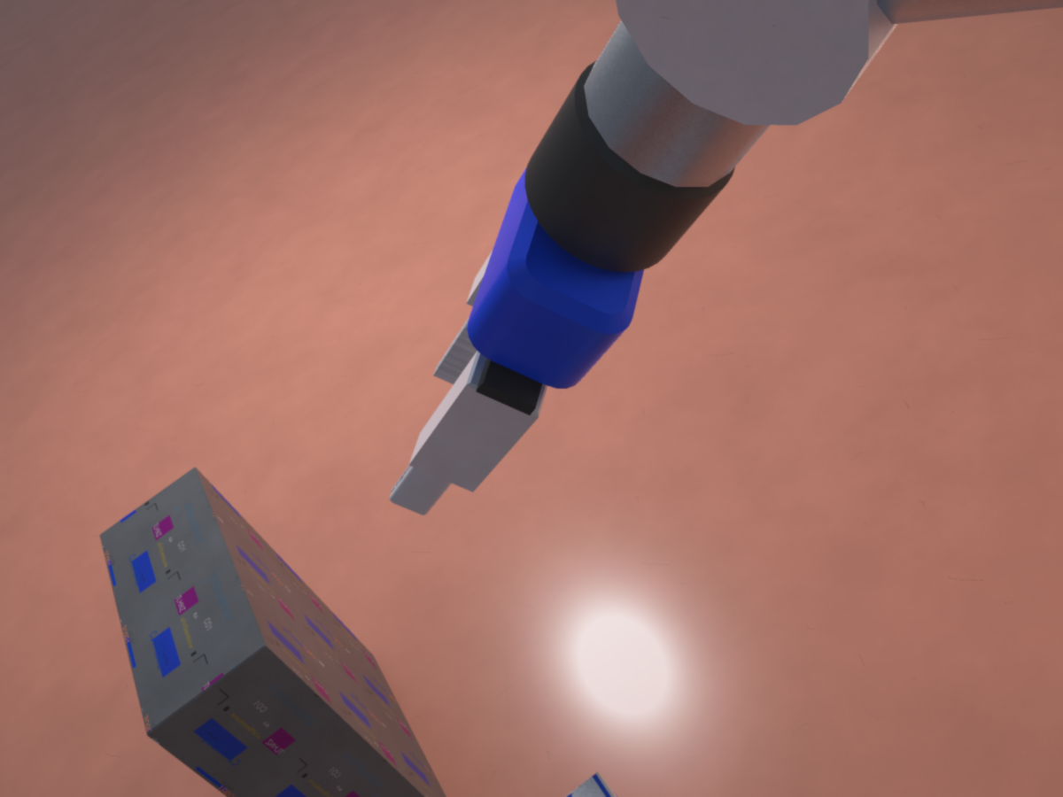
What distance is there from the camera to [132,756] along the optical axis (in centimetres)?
76.0

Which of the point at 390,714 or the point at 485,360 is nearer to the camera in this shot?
the point at 485,360

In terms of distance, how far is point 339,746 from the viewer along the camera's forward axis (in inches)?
20.87

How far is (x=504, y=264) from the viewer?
334 mm

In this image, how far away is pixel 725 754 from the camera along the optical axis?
1.889 ft

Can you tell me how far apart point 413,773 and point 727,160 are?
1.347ft

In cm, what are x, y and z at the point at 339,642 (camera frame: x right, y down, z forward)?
(-11.4, 14.6, 64.9)

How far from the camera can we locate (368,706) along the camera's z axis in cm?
59.8

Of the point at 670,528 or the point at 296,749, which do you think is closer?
the point at 296,749

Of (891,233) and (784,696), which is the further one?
(891,233)

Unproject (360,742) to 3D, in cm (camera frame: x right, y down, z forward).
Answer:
(-8.4, 16.9, 53.5)

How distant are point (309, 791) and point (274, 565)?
137 millimetres

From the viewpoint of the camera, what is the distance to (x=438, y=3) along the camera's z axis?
1.55 meters

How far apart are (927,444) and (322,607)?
0.38 meters

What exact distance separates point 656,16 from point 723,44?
0.059 ft

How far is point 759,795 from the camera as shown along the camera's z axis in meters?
0.55

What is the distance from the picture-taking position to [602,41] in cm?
123.8
